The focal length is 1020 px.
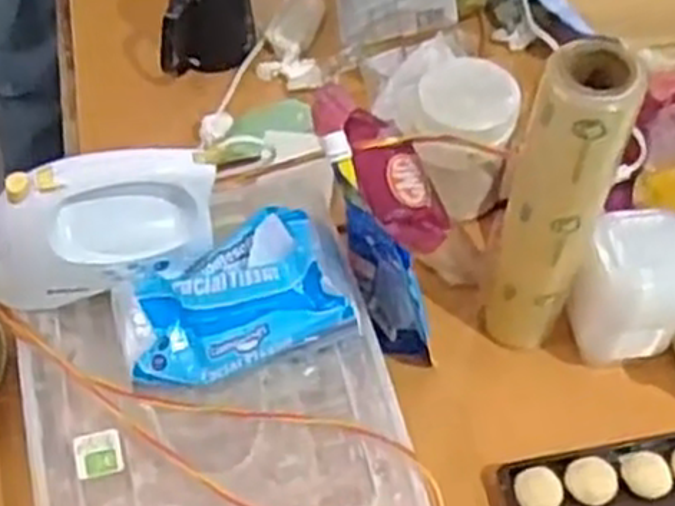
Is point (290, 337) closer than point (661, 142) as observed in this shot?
Yes

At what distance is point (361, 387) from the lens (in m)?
0.82

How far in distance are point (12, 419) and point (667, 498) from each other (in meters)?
0.53

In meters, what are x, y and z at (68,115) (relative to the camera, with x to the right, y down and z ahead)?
(-0.286, -0.146, 1.064)

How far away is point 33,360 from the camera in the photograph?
816 mm

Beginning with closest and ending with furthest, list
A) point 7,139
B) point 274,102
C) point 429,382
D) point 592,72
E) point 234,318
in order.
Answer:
point 592,72 < point 234,318 < point 429,382 < point 274,102 < point 7,139

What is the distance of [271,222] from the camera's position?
2.671 feet

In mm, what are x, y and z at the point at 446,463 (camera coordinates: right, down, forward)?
(87, 170, 832)

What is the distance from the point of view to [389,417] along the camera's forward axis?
2.620 feet

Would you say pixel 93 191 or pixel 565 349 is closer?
pixel 93 191

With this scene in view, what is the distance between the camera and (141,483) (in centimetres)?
75.6

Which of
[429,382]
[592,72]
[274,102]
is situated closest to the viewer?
[592,72]

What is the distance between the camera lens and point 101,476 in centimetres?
75.9

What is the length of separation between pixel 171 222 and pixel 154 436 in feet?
0.55

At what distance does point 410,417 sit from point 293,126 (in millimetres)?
347

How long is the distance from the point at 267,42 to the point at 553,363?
45.9cm

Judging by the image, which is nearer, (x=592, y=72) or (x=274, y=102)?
(x=592, y=72)

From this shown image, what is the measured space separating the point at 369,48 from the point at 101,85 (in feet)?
0.95

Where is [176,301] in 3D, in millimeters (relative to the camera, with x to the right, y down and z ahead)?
(-122, 37, 768)

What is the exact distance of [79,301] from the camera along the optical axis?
2.727ft

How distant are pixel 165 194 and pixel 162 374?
14.3cm

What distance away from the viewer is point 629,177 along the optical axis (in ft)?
3.20

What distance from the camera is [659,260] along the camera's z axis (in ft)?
2.68
